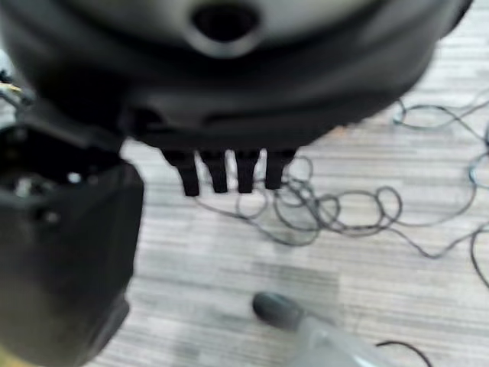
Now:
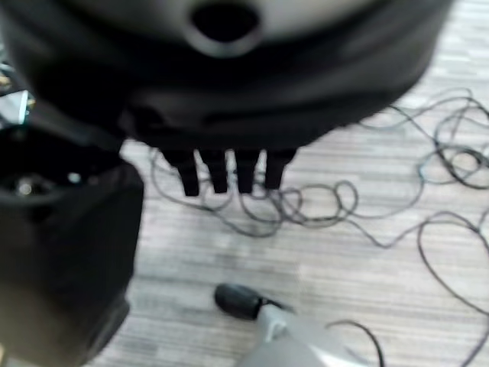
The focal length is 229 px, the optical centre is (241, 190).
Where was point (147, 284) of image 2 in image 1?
[186, 289]
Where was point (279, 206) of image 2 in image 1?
[315, 213]
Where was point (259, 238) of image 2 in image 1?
[296, 247]
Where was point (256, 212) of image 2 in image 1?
[292, 220]
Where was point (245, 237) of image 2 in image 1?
[281, 245]
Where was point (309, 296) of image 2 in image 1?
[350, 308]
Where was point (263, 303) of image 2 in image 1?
[304, 314]
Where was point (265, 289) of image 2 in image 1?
[303, 299]
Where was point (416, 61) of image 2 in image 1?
on the gripper
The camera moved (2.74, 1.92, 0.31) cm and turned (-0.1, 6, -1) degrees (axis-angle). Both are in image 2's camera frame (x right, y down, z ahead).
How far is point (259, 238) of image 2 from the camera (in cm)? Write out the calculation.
Same point in image 1: (296, 247)
Lens distortion: small
With the camera's turn undone = (296, 247) rotated by (0.1, -6, 1) degrees = (270, 246)
Parallax in x = 270 - 259 = 11 px
Pixels from centre = 270 - 241 = 29 px
Depth = (focal length * move right - pixels from centre * move ahead) / parallax = (229 * 2.74 - 29 * 0.31) / 11 = (627.46 - 8.99) / 11 = 618.47 / 11 = 56.2 cm
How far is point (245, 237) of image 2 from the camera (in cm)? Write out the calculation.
Same point in image 1: (281, 245)
Lens distortion: small
With the camera's turn undone = (281, 245) rotated by (0.1, -6, 1) degrees = (256, 244)
Parallax in x = 256 - 245 = 11 px
Pixels from centre = 256 - 241 = 15 px
Depth = (focal length * move right - pixels from centre * move ahead) / parallax = (229 * 2.74 - 15 * 0.31) / 11 = (627.46 - 4.65) / 11 = 622.81 / 11 = 56.6 cm
